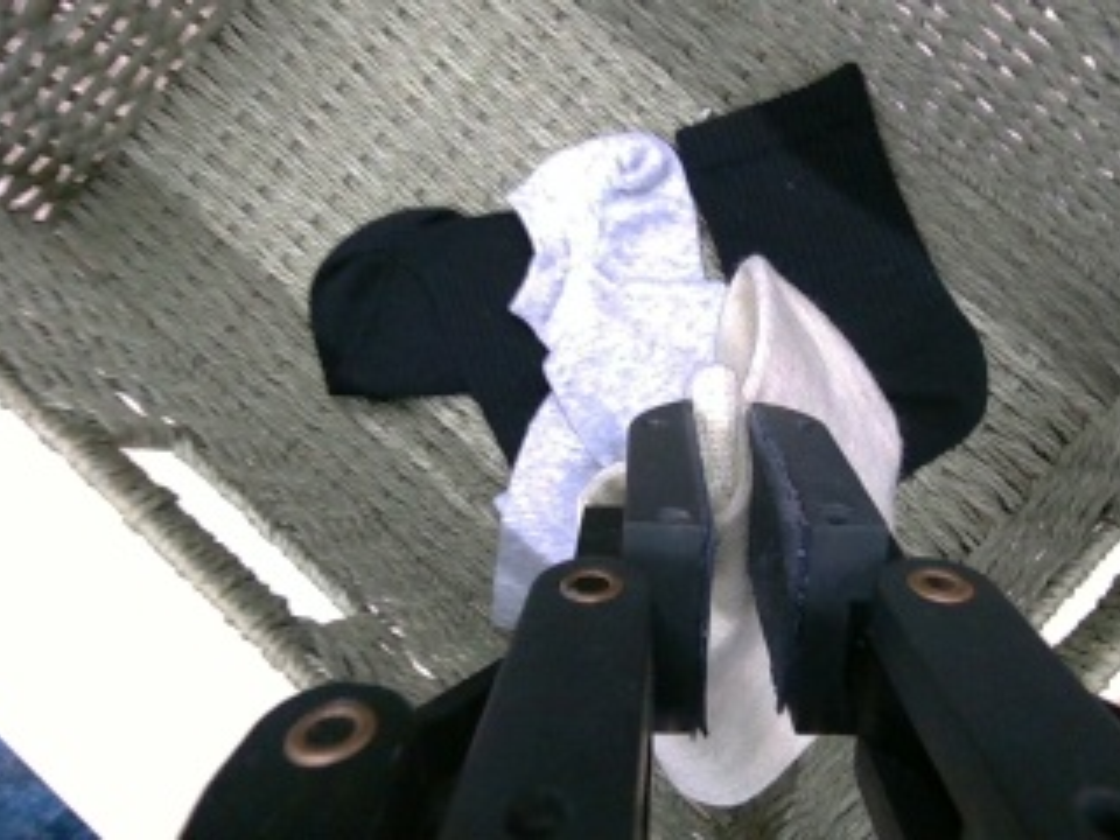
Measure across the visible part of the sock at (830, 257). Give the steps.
True size ≈ 14.6 cm
Edge pixels: (763, 105), (922, 464)
Size in pixels = sqrt((922 - 763)^2 + (464 - 105)^2) = 393 px
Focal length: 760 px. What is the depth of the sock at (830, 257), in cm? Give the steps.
Distance from the camera = focal length * true size / size in pixels = 760 * 14.6 / 393 = 28.2 cm
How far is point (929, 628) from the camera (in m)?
0.07
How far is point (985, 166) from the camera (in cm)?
27.2
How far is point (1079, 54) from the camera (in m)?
0.20
